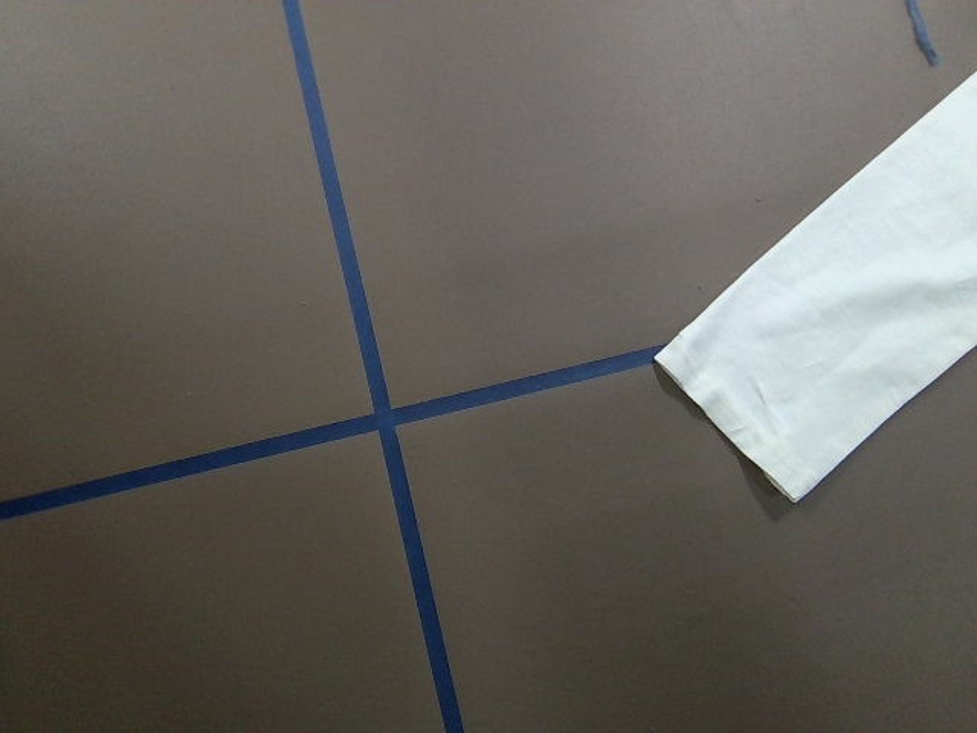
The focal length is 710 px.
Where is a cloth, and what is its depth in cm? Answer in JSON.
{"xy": [857, 312], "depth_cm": 43.8}
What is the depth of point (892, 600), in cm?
41.5
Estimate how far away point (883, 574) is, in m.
0.417
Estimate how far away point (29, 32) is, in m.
0.432
